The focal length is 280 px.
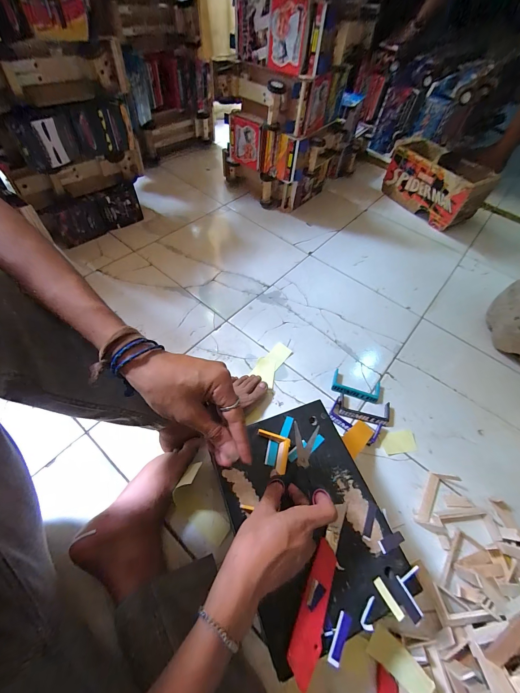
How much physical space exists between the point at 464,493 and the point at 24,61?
47.73 inches

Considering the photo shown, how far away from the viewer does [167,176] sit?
1071mm

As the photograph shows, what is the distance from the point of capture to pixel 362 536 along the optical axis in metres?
0.377

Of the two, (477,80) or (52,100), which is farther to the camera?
(477,80)

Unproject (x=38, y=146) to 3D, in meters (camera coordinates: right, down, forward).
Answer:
(-0.513, -0.464, 0.641)

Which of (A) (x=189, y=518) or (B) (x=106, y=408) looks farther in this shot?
(A) (x=189, y=518)

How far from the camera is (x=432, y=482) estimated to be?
541mm

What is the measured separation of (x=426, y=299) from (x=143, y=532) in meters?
0.891

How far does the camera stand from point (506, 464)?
1.853 feet

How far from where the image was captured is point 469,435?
0.600m

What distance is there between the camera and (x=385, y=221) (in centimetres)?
102.6

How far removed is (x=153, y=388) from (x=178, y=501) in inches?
13.57

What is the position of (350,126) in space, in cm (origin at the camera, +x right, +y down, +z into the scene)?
(33.2, -81.0, 101.5)

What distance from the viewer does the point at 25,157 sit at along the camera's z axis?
2.007ft

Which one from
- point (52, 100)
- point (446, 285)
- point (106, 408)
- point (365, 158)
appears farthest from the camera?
point (365, 158)

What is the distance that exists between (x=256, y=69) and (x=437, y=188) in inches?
26.90

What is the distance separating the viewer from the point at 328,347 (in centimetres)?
71.1

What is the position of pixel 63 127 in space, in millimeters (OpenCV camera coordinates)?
(-467, -519, 655)

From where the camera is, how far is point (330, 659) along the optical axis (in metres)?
0.310

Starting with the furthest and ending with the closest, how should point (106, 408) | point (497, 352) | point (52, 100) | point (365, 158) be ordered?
point (365, 158) > point (497, 352) > point (52, 100) > point (106, 408)

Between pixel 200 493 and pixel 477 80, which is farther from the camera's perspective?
pixel 477 80

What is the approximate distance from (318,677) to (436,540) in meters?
0.278

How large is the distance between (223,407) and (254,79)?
93.5 cm
